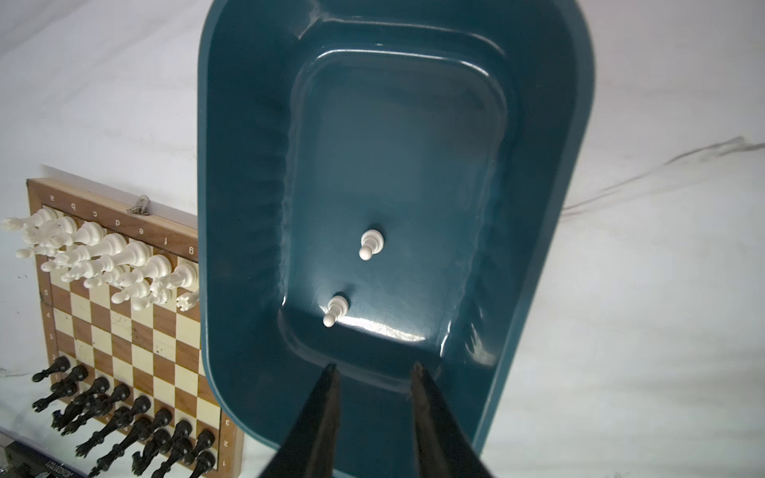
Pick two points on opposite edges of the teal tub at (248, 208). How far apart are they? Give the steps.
Actual size ≈ 16.7 cm
Opposite edges: (199, 239), (551, 239)
Apparent size = 551 − 199 = 352 px
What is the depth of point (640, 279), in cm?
15.7
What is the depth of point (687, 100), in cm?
13.6
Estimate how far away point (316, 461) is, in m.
0.061
